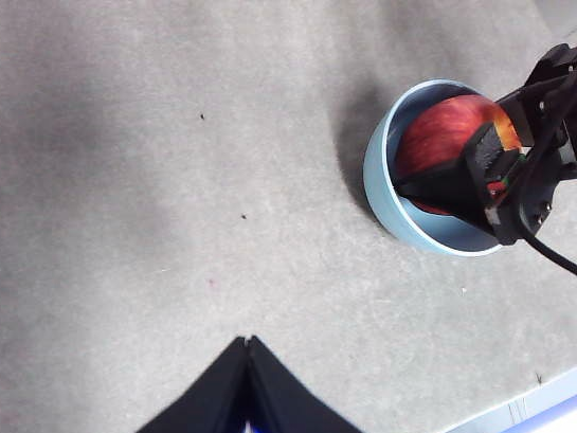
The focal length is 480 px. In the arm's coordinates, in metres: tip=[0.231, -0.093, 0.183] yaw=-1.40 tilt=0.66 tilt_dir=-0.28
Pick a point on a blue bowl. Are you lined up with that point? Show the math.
Blue bowl: at (444, 233)
Where the gripper would land, going straight down: (155, 368)
Offset right in the image ≈ 0.199 m
Offset up in the image ≈ 0.094 m
Image right, in the arm's axes = (cos(yaw), sin(yaw)) = (cos(-1.40), sin(-1.40)) = (0.170, -0.985)
Image up, in the arm's axes = (-sin(yaw), cos(yaw)) = (0.985, 0.170)
Move = offset right × image right + offset up × image up = 0.199 × (0.170, -0.985) + 0.094 × (0.985, 0.170) = (0.126, -0.180) m
Goal = tip + move = (0.231, -0.093) + (0.126, -0.180) = (0.357, -0.273) m
Length of the move = √(0.126² + (-0.180)²) = 0.220 m
Lined up (within 0.02 m)? 0.220 ≥ 0.02, so no
